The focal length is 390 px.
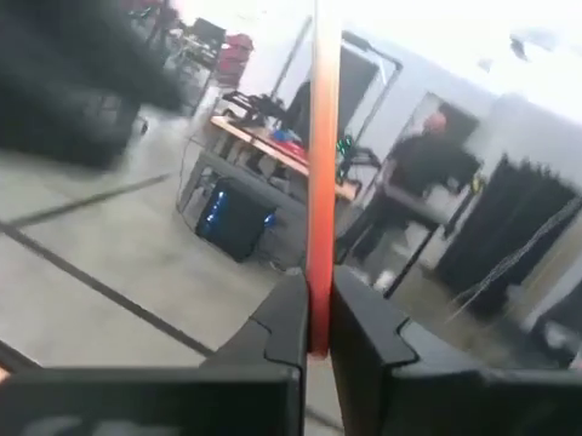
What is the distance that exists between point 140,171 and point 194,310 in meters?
1.790

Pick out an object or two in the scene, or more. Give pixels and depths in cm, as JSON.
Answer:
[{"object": "orange-handled utensil", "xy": [315, 182], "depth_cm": 9.0}]

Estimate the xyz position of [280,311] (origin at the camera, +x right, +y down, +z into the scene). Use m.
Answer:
(-0.002, 0.018, 0.076)

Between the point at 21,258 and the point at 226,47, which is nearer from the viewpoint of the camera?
the point at 21,258

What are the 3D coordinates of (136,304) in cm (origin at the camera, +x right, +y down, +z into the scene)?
(-80.0, 44.7, 200.4)

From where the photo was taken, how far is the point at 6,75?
7.0 cm

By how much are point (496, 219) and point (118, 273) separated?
344.2 cm

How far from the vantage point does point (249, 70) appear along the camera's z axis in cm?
352.2

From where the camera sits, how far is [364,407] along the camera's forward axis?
7.0 centimetres

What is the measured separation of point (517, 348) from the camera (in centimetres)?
345.6

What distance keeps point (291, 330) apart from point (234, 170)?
9.943 feet

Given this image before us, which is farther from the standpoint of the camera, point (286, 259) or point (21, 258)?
point (286, 259)

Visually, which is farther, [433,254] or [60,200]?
[433,254]

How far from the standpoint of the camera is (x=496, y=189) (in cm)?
382.6

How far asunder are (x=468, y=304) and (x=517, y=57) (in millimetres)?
2357

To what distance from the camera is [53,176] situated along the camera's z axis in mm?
2693

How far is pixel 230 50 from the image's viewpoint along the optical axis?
3.363 metres

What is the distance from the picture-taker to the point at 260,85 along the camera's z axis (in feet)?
11.622
